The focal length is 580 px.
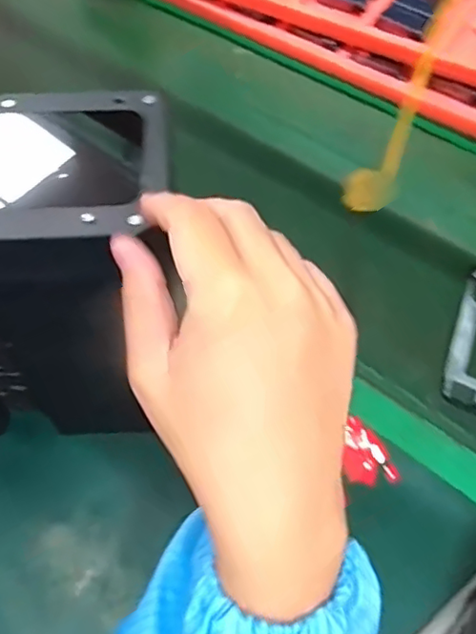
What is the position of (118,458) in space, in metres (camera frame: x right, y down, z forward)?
(-0.095, 0.108, 0.489)

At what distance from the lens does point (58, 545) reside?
46.3cm

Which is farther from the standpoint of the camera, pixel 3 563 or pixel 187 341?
pixel 3 563

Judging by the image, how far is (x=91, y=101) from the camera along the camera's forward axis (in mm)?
324

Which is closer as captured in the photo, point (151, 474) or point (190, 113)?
point (151, 474)

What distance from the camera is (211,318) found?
0.716 ft

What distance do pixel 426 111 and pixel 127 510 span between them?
56.5 centimetres

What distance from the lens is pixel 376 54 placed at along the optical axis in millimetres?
740

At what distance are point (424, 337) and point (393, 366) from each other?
45 millimetres

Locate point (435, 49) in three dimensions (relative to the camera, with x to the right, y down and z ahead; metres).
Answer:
(0.262, -0.354, 0.732)

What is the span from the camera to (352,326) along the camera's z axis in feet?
0.831

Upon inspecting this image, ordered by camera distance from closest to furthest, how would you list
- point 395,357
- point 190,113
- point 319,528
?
point 319,528 < point 395,357 < point 190,113

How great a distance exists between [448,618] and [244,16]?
0.743 metres

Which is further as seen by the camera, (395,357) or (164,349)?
(395,357)

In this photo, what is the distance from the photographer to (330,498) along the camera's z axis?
0.246 m

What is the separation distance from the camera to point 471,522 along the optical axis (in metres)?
0.480

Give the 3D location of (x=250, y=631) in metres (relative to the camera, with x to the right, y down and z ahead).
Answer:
(0.004, 0.111, 0.234)

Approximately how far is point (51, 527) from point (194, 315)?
0.319 meters

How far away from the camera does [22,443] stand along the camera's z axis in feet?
1.618

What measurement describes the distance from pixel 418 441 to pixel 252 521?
30.4 centimetres

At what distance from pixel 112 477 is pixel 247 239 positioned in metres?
0.317

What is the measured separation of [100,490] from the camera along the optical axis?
0.480 m

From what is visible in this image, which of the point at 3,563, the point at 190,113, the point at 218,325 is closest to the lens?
the point at 218,325
